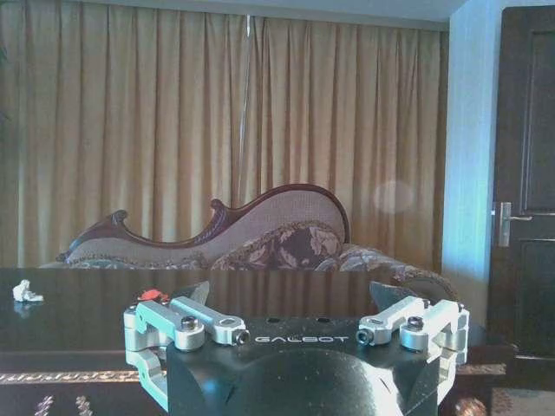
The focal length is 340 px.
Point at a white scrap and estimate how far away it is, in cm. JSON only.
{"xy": [25, 292], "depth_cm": 58.6}
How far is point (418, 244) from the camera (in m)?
2.721
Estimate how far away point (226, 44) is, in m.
2.511
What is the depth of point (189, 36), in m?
2.482
